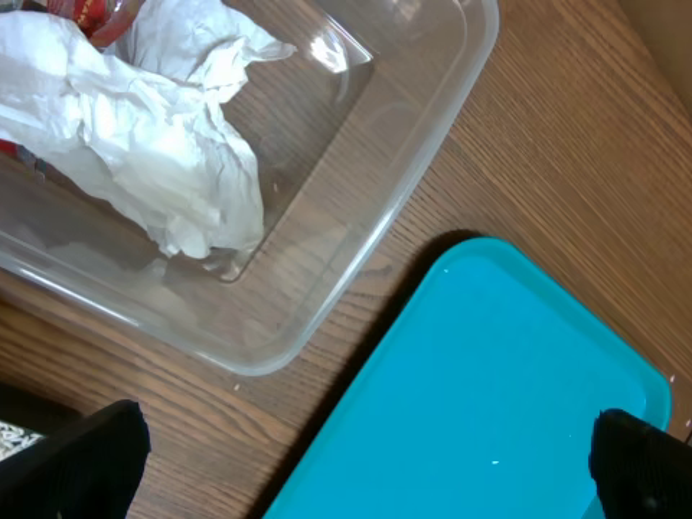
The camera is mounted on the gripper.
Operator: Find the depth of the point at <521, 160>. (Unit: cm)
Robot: 32.2
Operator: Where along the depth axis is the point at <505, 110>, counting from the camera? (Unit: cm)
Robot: 31.1
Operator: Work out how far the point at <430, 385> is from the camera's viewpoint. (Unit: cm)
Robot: 32.7
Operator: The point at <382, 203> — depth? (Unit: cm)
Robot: 18.6
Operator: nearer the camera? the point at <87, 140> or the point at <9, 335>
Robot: point at <87, 140>
